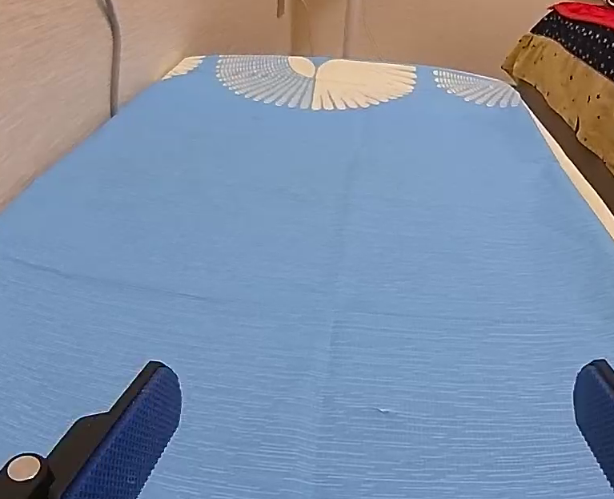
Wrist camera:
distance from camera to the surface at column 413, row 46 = 1591mm
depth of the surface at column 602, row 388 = 87mm
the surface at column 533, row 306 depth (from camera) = 261mm
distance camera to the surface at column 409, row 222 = 336mm
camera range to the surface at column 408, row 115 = 519mm
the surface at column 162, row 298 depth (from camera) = 265mm
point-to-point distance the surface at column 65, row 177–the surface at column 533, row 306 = 359mm
